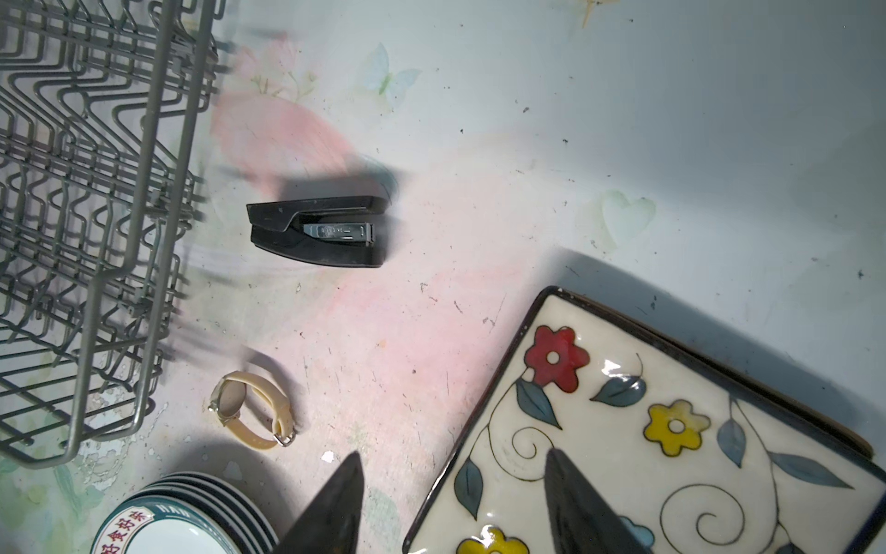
best vertical move in the frame to get closer to the flowered plate at (721, 470): down
If the round plate at (152, 524) were picked up and set down at the flowered plate at (721, 470), it would have traveled across the image to the right.
